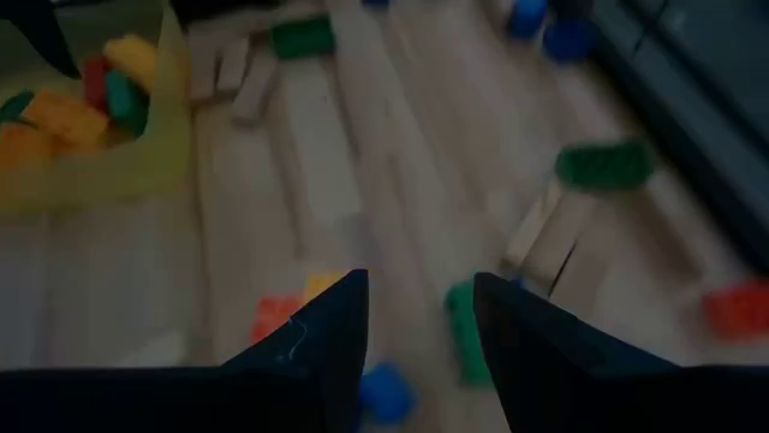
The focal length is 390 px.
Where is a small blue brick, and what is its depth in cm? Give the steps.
Location: (388, 398)
Opposite edges: (367, 410), (406, 381)
Size in pixels = sqrt((406 - 367)^2 + (410 - 381)^2) = 49 px
Physical size: about 2.9 cm
Depth = focal length * physical size / size in pixels = 390 * 2.9 / 49 = 23.1 cm
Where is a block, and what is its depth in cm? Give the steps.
Location: (129, 52)
Opposite edges: (124, 72), (148, 42)
Size in pixels = sqrt((148 - 124)^2 + (72 - 42)^2) = 38 px
Physical size: about 3.7 cm
Depth = focal length * physical size / size in pixels = 390 * 3.7 / 38 = 38.0 cm
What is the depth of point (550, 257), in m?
0.28
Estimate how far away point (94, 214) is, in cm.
34.7
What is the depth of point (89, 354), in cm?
29.1
